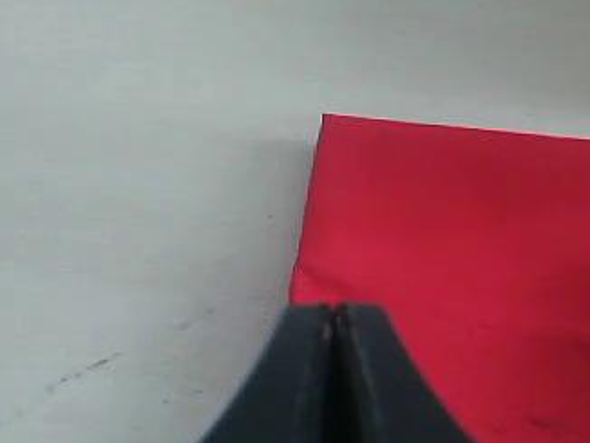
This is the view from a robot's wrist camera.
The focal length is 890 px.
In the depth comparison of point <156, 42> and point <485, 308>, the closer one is point <485, 308>.
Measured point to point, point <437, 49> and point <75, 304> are 27.4 centimetres apart.
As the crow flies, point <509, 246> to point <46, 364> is 18.8 centimetres.
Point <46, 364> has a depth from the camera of 33.6 centimetres.
